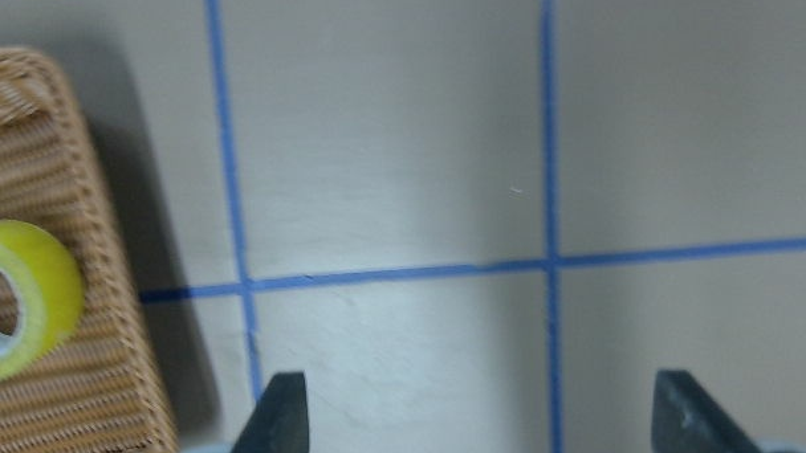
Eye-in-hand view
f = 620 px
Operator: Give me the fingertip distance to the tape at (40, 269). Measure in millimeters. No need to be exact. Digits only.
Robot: 389
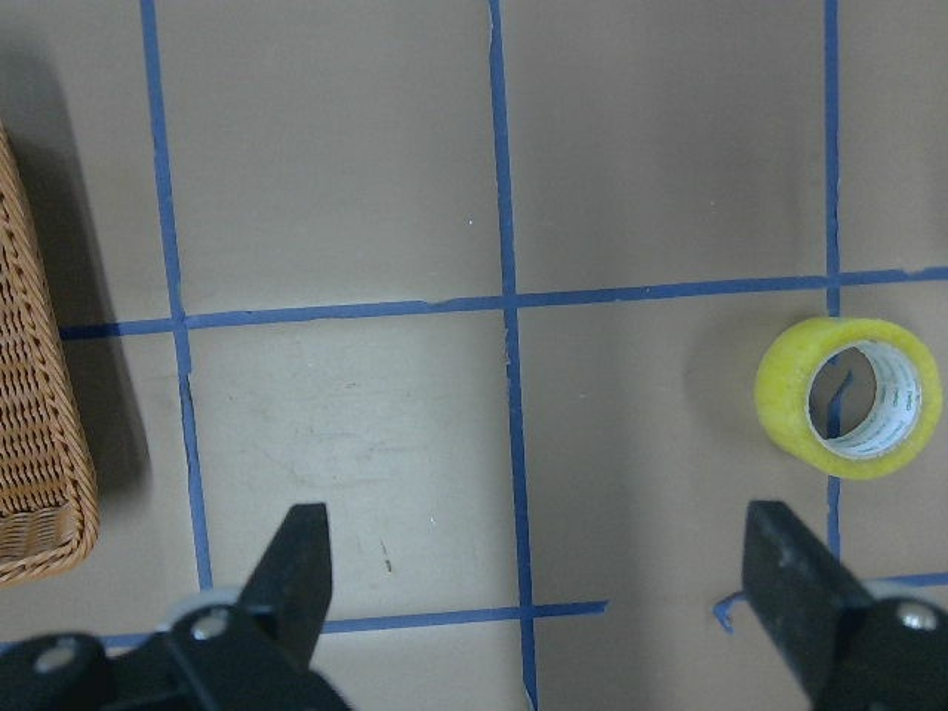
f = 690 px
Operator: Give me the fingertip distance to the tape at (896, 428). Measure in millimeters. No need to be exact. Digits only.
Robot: 431
